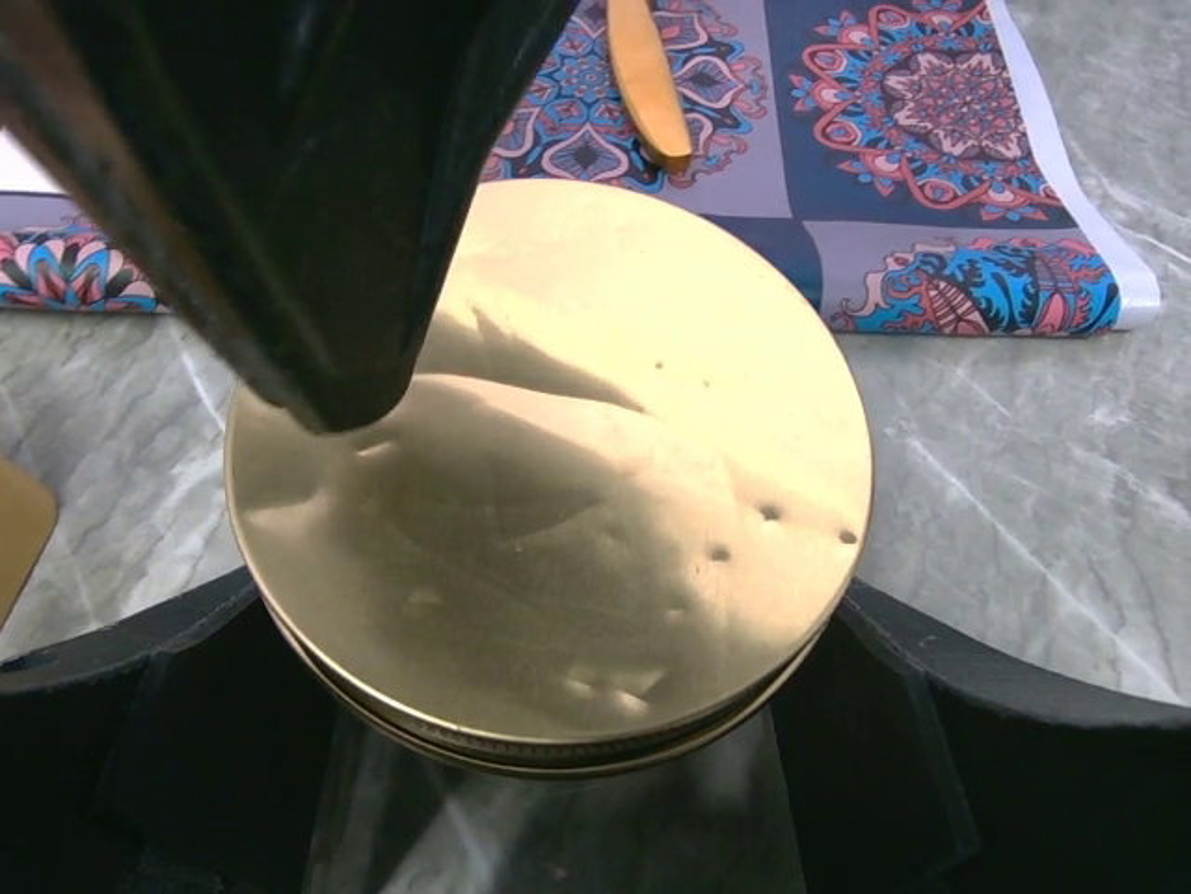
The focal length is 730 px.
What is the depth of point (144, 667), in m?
0.074
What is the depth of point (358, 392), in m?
0.071
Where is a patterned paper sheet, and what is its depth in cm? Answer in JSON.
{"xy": [879, 148], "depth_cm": 21.3}
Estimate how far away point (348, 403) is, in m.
0.070
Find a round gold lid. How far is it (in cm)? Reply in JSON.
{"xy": [602, 520], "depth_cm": 8.5}
